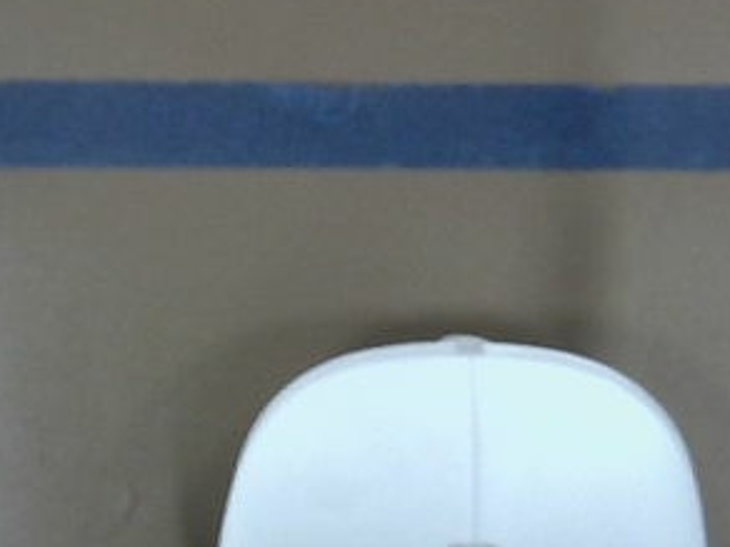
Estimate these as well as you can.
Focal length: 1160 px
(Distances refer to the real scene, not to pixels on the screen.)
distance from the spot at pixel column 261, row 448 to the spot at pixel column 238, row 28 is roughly forty-seven millimetres
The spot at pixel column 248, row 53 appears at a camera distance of one hundred thirty-three millimetres.
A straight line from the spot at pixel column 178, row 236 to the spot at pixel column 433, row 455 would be forty millimetres long.
